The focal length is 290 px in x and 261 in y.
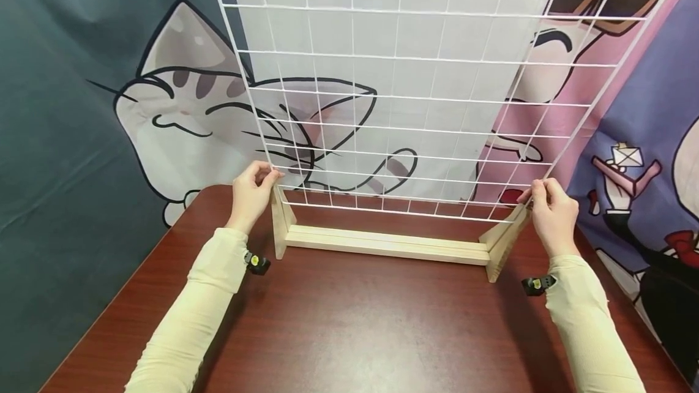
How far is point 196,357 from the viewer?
0.362m

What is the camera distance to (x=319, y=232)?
64.1 centimetres

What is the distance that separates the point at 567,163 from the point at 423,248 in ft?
1.331

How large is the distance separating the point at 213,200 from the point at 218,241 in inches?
15.90

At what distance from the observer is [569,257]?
397 mm

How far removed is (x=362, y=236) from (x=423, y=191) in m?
0.224

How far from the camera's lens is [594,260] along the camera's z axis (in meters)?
0.631

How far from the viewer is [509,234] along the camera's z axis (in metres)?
0.526

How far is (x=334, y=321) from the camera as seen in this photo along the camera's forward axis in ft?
1.673

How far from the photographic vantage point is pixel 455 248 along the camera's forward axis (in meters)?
0.614

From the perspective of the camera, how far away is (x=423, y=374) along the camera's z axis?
44.6 centimetres

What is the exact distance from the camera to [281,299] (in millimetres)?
541

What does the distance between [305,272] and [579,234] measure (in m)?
0.673

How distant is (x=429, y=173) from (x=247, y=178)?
42.7cm

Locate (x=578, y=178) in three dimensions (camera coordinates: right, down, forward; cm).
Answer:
(53.8, -4.8, 64.3)

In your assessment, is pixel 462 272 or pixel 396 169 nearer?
pixel 462 272

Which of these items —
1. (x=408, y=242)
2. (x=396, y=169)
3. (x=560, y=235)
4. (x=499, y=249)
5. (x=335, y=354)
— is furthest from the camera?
(x=396, y=169)

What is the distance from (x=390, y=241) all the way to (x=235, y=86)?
0.486m

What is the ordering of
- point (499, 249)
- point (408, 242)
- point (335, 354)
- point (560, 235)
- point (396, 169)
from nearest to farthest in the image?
point (560, 235)
point (335, 354)
point (499, 249)
point (408, 242)
point (396, 169)

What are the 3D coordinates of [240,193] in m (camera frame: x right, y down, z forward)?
(-0.174, -0.006, 0.467)

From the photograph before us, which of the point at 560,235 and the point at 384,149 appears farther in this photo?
the point at 384,149

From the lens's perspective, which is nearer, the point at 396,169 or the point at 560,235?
the point at 560,235

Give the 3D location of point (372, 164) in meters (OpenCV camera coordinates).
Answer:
(0.058, -0.088, 0.714)
